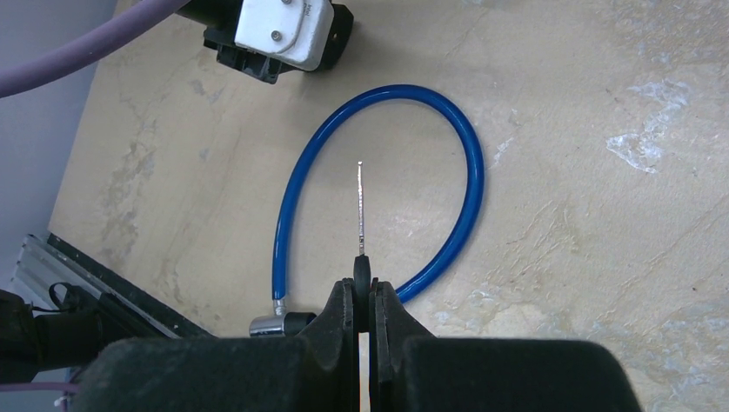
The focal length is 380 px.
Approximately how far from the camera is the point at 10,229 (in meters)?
0.61

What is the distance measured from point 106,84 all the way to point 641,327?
73.9cm

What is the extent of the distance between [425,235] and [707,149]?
17.9cm

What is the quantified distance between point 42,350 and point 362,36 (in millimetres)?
468

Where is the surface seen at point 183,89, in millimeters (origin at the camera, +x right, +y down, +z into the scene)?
(-233, -151, 491)

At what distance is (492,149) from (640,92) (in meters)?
0.10

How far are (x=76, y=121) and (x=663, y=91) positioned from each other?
78.8cm

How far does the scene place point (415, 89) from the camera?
308 mm

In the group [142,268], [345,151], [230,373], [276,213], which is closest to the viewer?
[230,373]

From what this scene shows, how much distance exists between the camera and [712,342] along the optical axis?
19.8 cm

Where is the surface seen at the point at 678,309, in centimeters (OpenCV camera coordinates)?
(17.8, 5.8, 20.8)

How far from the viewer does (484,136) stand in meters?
0.28

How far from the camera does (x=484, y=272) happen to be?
0.868ft

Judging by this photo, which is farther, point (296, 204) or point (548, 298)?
point (296, 204)

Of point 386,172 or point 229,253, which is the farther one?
point 229,253

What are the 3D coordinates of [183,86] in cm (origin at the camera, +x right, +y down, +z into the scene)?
(-23.4, -15.5, 49.2)

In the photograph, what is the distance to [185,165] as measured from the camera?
461 millimetres

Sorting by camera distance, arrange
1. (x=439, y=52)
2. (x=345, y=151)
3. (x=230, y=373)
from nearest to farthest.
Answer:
(x=230, y=373) → (x=439, y=52) → (x=345, y=151)

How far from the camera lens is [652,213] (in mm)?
222

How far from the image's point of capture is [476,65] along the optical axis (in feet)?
0.97

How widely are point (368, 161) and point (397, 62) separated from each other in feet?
0.30

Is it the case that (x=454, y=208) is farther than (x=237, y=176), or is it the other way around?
(x=237, y=176)

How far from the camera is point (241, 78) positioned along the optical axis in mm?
436
